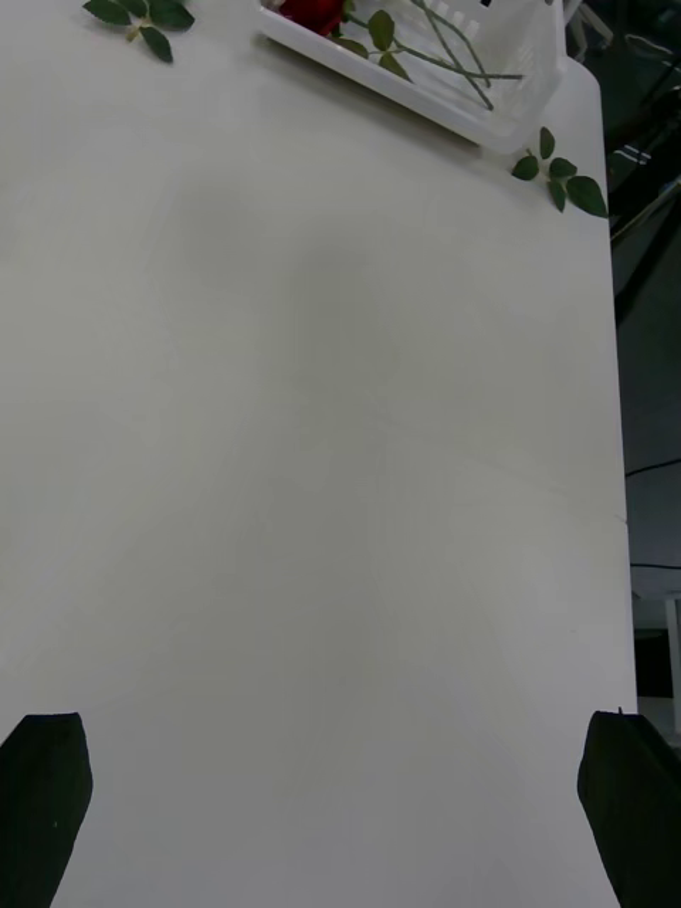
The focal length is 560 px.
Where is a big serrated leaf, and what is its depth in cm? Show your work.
Location: (155, 39)
Edges: (142, 28), (173, 58)
Size in the image = √((173 - 142)² + (58 - 28)²) = 43 px
Physical size ≈ 4.2 cm
Distance from the camera = focal length × physical size / size in the image = 560 × 4.2 / 43 = 54.7 cm
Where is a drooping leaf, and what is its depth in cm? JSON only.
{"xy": [585, 193], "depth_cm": 73.1}
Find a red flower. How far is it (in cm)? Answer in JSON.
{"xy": [322, 17], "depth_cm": 65.8}
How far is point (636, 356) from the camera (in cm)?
191.5
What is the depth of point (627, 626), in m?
0.455
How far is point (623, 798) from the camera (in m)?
0.089
